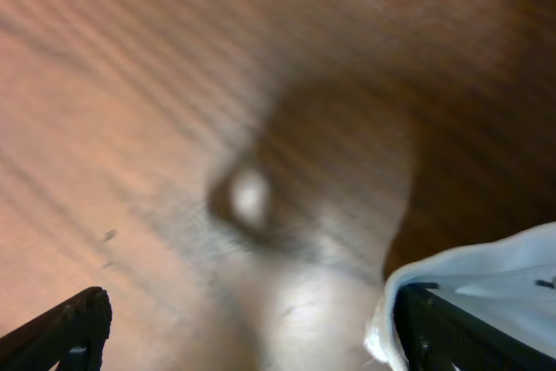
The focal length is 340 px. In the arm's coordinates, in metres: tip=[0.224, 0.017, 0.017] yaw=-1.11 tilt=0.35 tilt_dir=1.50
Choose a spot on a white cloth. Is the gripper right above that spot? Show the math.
White cloth: pixel (488, 273)
Going straight down, the gripper lands at: (277, 253)
Gap right in the picture ≈ 0.065 m
Gap up in the picture ≈ 0.009 m, after correcting for the viewing angle (in raw pixels, the point is below the landing spot)
Picture right, in the arm's axes = (cos(yaw), sin(yaw)) = (cos(-1.11), sin(-1.11)) = (0.445, -0.896)
Picture up, in the arm's axes = (-sin(yaw), cos(yaw)) = (0.896, 0.445)
Move = gap right · picture right + gap up · picture up = 0.065 · (0.445, -0.896) + 0.009 · (0.896, 0.445) = (0.037, -0.054) m
Goal = tip + move = (0.224, 0.017) + (0.037, -0.054) = (0.261, -0.037) m
Distance to move = √(0.037² + (-0.054)²) = 0.065 m
Lined up (within 0.02 m)? 0.065 ≥ 0.02, so no
